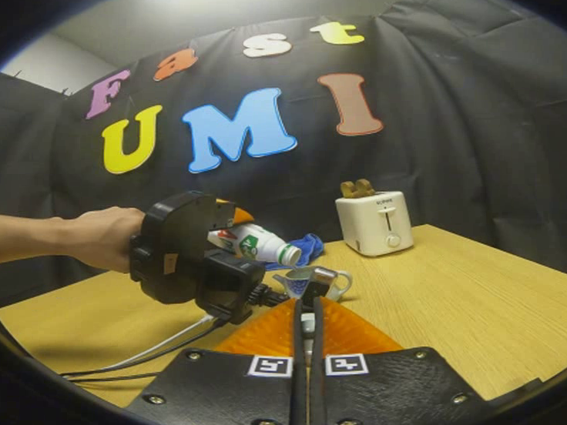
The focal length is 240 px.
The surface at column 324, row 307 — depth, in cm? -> Roughly 12.1 cm.
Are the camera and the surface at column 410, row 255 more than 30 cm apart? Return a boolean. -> True
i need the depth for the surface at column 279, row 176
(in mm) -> Roughly 668 mm.
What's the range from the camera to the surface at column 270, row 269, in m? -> Roughly 0.511 m.
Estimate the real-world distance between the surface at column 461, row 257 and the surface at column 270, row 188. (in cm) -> Roughly 53.6 cm.
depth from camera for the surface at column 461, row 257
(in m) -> Roughly 0.344 m.
